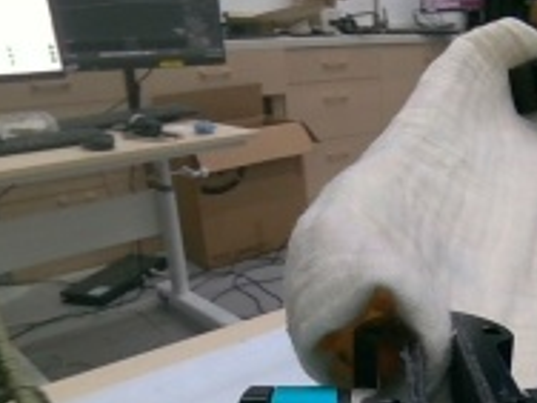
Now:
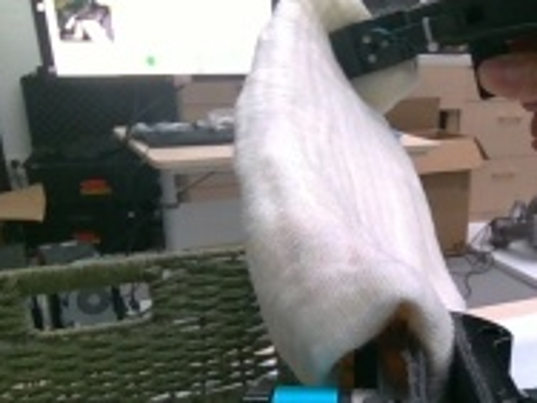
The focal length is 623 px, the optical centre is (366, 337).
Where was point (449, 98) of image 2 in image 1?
[271, 83]
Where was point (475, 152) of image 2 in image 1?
[303, 136]
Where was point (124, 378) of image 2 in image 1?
out of view
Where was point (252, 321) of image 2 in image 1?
out of view
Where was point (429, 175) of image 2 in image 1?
[260, 165]
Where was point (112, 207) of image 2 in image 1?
out of view
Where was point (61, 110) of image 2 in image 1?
out of view
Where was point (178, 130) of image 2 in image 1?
out of view
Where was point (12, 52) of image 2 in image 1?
out of view
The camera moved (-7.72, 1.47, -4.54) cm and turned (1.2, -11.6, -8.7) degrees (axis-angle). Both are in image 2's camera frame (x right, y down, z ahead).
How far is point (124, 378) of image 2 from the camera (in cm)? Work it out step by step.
In image 1: out of view, so can't triangulate
Depth: about 45.4 cm
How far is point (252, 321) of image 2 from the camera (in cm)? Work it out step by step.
In image 1: out of view, so can't triangulate
Depth: about 47.5 cm
